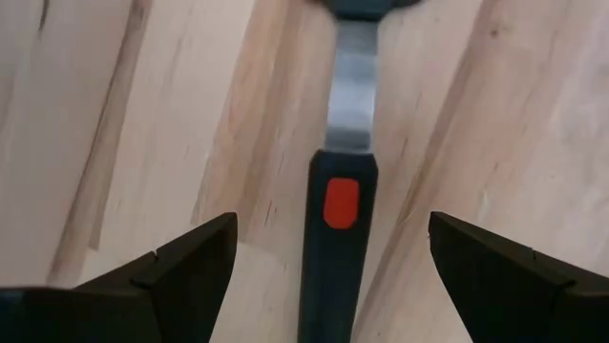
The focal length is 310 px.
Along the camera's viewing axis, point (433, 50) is 5 inches out.
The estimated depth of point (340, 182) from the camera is 4 inches.
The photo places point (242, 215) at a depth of 6 inches.
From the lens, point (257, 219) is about 6 inches away.
